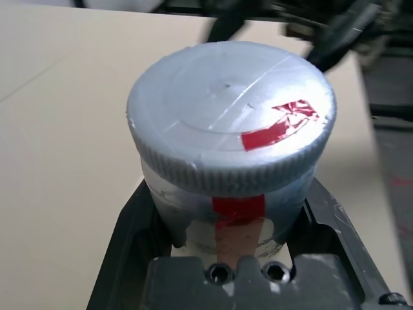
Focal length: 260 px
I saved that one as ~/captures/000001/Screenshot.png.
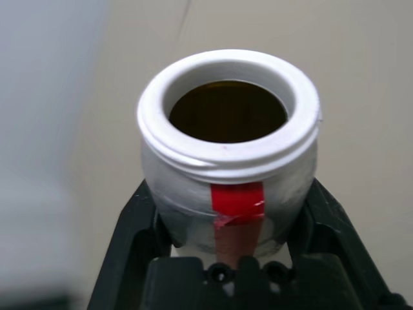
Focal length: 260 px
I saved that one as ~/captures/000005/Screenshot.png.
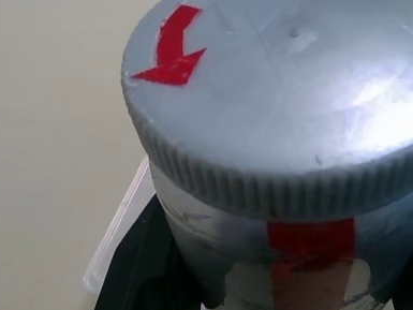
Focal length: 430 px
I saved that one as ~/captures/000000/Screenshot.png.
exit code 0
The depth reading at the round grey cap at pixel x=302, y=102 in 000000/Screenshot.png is 5.9 cm.
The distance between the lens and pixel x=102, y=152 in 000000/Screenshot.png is 32.9 cm.
